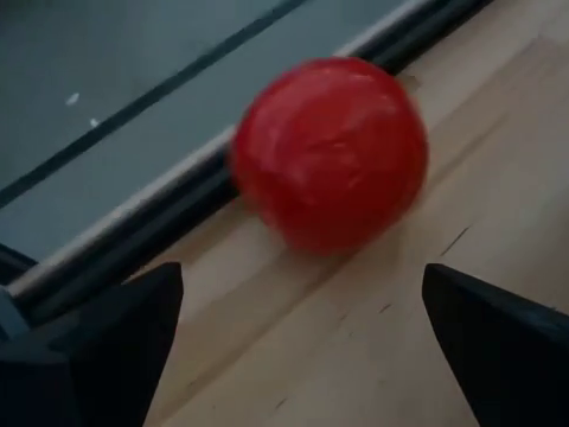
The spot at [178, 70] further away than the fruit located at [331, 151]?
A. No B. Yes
B.
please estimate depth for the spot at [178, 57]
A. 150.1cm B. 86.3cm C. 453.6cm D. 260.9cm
A.
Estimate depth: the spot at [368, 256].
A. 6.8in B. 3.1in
A.
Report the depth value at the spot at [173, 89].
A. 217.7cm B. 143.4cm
B.
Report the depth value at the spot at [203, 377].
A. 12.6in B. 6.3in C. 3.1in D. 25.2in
B.
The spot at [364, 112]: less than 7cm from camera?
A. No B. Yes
A.
